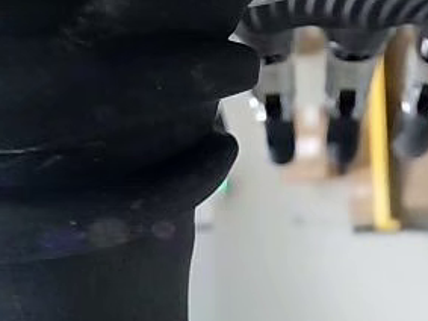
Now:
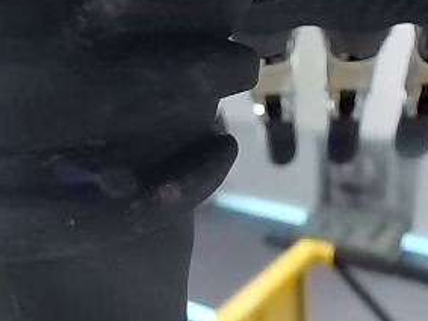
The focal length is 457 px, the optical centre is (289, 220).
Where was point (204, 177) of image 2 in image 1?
on the gripper
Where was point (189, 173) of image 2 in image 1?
on the gripper
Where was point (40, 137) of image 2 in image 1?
on the gripper
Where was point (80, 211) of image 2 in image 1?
on the gripper
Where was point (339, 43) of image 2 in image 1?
on the gripper
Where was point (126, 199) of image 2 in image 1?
on the gripper
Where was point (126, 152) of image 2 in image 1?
on the gripper
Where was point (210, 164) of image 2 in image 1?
on the gripper
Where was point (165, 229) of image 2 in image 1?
on the gripper
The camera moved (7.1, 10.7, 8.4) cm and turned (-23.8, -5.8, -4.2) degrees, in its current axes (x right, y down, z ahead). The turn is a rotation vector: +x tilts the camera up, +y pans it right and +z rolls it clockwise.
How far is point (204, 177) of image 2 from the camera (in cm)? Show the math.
Match in image 1: it moves with the camera, so can't triangulate
Estimated depth ≈ 6.9 cm
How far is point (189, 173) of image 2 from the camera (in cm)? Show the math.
Match in image 1: it moves with the camera, so can't triangulate
Estimated depth ≈ 6.6 cm
